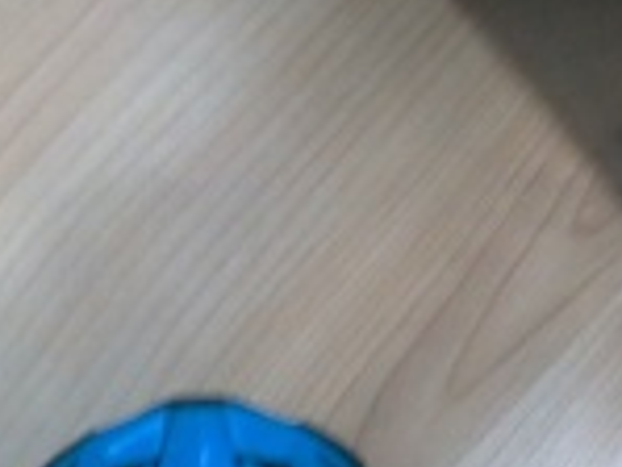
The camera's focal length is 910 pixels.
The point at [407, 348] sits 19.9 centimeters from the camera.
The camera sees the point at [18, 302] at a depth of 19.8 centimeters.
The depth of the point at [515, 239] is 21.1 centimeters.
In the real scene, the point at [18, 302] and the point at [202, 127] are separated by 6.0 centimeters, point to point.
